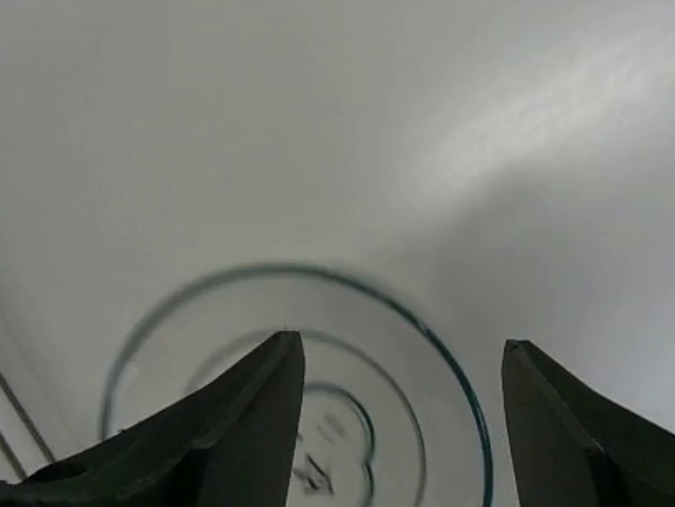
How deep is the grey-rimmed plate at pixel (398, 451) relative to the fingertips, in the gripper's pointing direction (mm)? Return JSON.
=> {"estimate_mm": 63}
